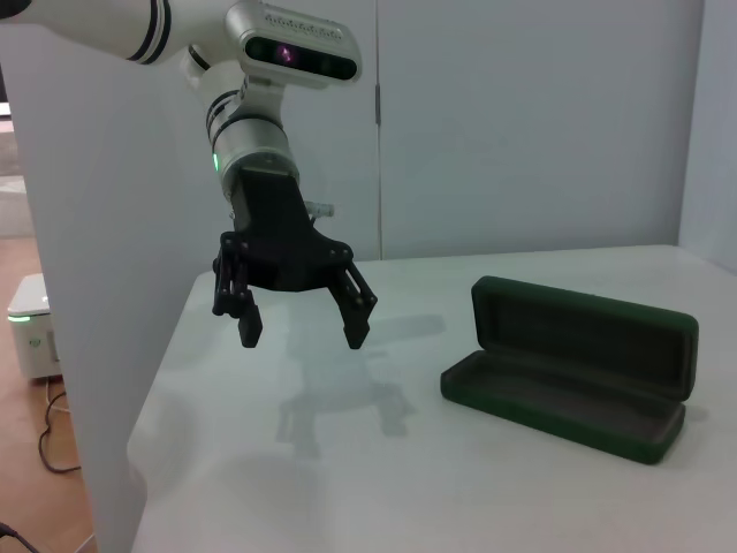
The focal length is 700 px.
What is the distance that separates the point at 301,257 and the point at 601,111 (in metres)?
0.560

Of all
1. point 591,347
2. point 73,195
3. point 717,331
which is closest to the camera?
point 591,347

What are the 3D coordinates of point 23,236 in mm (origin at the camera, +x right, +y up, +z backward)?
(-1692, 201, -3385)

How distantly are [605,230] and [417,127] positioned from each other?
292 mm

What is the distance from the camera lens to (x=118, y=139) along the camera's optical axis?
76.5cm

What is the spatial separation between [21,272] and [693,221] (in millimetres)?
2853

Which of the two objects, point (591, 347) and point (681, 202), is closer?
point (591, 347)

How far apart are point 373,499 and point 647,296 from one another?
44.6 cm

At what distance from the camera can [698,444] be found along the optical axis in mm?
479

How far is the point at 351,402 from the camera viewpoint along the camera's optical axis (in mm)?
523

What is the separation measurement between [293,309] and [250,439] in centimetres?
22.8

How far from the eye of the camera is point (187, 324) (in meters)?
0.655

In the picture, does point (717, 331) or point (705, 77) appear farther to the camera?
point (705, 77)

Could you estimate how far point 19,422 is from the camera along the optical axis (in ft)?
6.499

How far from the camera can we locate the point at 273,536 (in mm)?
388

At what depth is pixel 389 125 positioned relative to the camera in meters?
0.811

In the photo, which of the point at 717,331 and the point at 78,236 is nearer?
the point at 717,331

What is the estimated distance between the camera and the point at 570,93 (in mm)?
840

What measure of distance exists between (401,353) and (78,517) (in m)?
1.313

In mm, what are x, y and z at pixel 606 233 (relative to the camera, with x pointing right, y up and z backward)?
(301, 59, -916)

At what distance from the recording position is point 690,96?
868mm

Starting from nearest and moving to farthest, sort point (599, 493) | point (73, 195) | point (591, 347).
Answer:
point (599, 493)
point (591, 347)
point (73, 195)

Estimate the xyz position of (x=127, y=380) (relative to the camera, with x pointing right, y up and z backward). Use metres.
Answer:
(-0.308, -0.127, -0.870)
